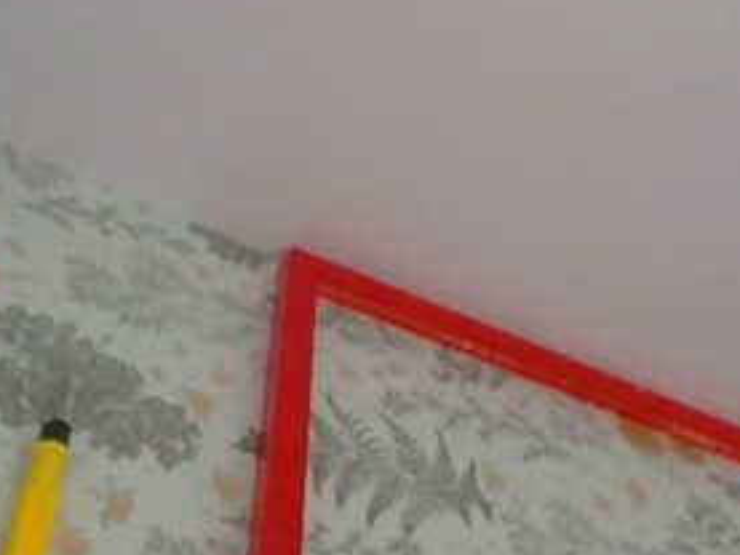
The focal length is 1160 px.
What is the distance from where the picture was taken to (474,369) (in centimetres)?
76.6

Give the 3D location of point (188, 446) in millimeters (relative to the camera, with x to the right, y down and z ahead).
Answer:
(-91, 85, 582)

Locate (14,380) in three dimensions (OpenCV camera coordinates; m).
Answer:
(-0.173, 0.050, 0.563)

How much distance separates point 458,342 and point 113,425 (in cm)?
27.6

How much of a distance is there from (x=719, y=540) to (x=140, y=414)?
38.4 cm

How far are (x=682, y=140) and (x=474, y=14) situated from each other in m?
0.154

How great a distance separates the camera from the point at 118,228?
2.328ft

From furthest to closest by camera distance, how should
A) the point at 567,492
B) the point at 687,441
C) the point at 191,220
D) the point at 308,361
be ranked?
the point at 687,441 > the point at 191,220 > the point at 567,492 > the point at 308,361

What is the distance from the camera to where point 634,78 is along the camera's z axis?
0.690 m

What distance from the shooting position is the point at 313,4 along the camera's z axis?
0.671 m

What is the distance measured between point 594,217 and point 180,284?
0.266 metres

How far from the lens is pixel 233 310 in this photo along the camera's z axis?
2.273ft

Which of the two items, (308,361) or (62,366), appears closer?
(62,366)

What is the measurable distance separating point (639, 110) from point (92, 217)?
13.34 inches

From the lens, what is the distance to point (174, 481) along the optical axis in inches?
22.02

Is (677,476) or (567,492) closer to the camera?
(567,492)

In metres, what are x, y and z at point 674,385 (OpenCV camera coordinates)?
(0.216, 0.077, 0.820)

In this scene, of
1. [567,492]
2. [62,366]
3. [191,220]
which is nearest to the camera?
[62,366]

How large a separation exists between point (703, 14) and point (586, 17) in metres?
0.068

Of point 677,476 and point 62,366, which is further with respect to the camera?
point 677,476

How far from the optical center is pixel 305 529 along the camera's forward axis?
573 millimetres

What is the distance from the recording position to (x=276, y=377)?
0.632 m

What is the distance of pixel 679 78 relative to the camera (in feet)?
2.259
